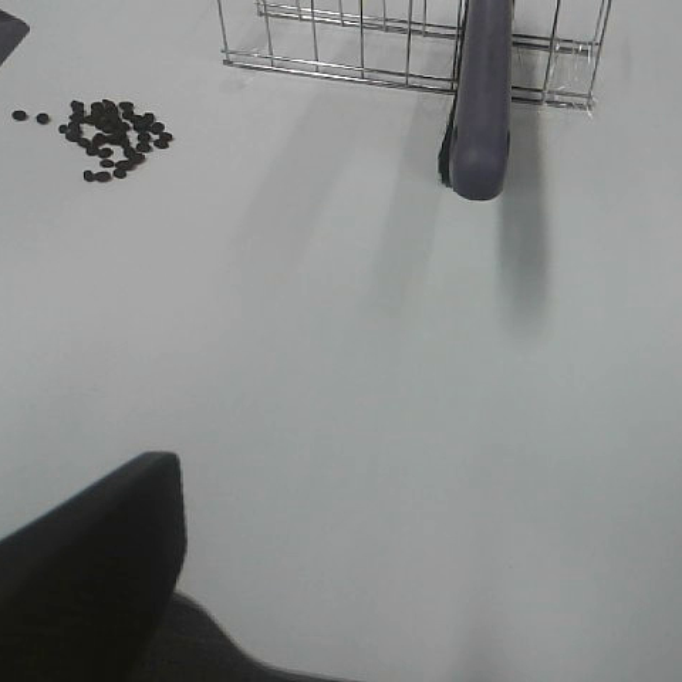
distance, fingertips to the brush handle = 25.7 cm
